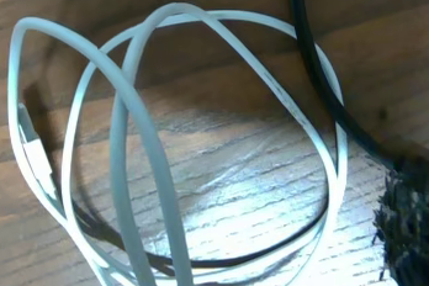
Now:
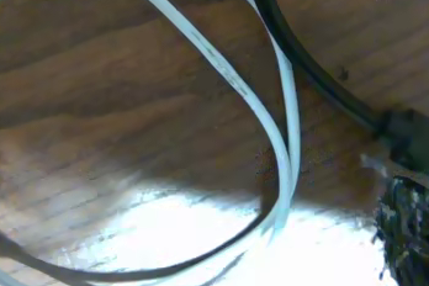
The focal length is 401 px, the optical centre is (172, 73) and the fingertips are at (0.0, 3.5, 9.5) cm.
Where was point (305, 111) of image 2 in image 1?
[349, 141]
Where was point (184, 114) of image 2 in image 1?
[254, 136]
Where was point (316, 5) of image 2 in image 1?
[363, 60]
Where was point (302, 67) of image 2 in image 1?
[337, 113]
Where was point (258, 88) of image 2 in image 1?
[314, 120]
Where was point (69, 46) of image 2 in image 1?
[170, 79]
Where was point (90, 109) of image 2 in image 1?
[182, 128]
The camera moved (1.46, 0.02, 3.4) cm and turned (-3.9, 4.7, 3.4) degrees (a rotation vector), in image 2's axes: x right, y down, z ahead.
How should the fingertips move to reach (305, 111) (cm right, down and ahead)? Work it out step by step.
Match in image 1: (349, 141)
Lens distortion: small, but the shift is too small to rely on once the turn is undone
Estimated depth ≈ 10.1 cm
Right of the camera = (x - centre x) * depth / focal length = (305 - 172) * 10.1 / 401 = 3.3 cm
Down from the camera = (y - centre y) * depth / focal length = (111 - 73) * 10.1 / 401 = 1.0 cm
Offset = (right, down, depth) - fingertips = (3.3, 1.0, 10.1) - (0.0, 3.5, 9.5) = (3.3, -2.5, 0.6) cm
Between the fingers? no
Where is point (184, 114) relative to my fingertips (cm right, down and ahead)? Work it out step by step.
Match in image 1: (254, 136)
Lens distortion: small
Corrected for the turn = (254, 136) rotated by (3.9, -4.7, -3.4) degrees = (222, 104)
Parallax in x = 222 - 184 = 38 px
Pixels from centre = 222 - 172 = 50 px
Depth = (focal length * move right - pixels from centre * move ahead) / parallax = (401 * 1.46 - 50 * 3.4) / 38 = (585.46 - 170) / 38 = 415.46 / 38 = 10.9 cm
Right of the camera = (x - centre x) * depth / focal length = (184 - 172) * 10.9 / 401 = 0.3 cm
Down from the camera = (y - centre y) * depth / focal length = (114 - 73) * 10.9 / 401 = 1.1 cm
Offset = (right, down, depth) - fingertips = (0.3, 1.1, 10.9) - (0.0, 3.5, 9.5) = (0.3, -2.4, 1.4) cm
Between the fingers? no
